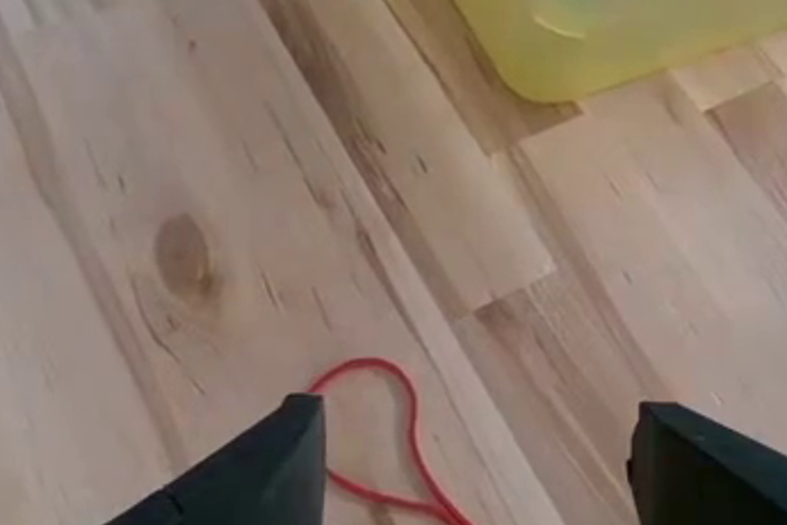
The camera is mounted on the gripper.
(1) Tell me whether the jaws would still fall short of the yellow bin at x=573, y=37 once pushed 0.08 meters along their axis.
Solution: yes
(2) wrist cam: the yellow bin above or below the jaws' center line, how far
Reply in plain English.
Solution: In the eye-in-hand camera, the up/down gap between the gripper's aim and the yellow bin is 0.049 meters up.
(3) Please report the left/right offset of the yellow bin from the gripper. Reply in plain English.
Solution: The horizontal offset in the image from the tool tip to the yellow bin is 0.038 meters to the right.
